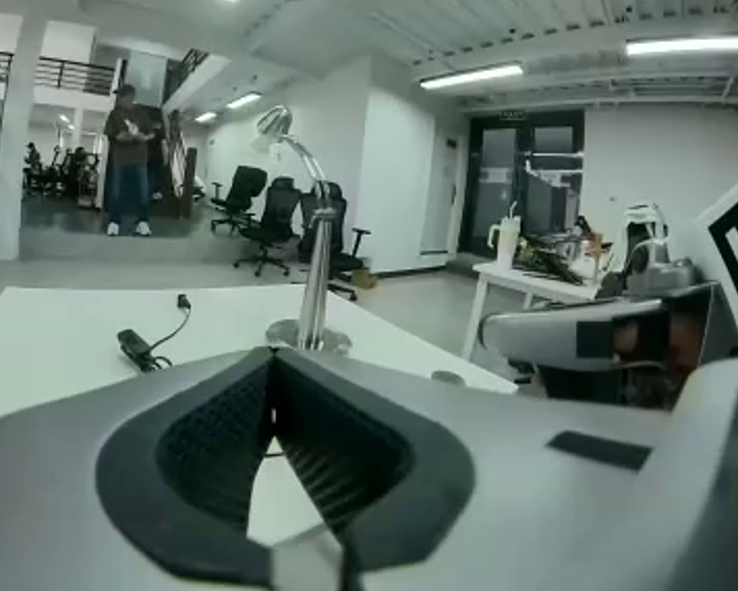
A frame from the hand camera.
closer one? the spot at pixel (504, 318) / the spot at pixel (280, 152)
Options: the spot at pixel (280, 152) | the spot at pixel (504, 318)
the spot at pixel (504, 318)
From where this photo was taken, how far away is the spot at pixel (467, 54)?
Options: 6.5 ft | 9.8 ft
9.8 ft
Tell me the distance between the camera and the spot at pixel (311, 34).
Options: 56.7 ft | 30.2 ft | 16.1 ft | 8.6 ft
8.6 ft
depth from camera for the spot at pixel (83, 322)
Options: 1.4 ft | 0.9 ft
1.4 ft
Estimate the distance from the camera to the spot at pixel (540, 42).
Options: 4.9 ft | 8.1 ft
8.1 ft
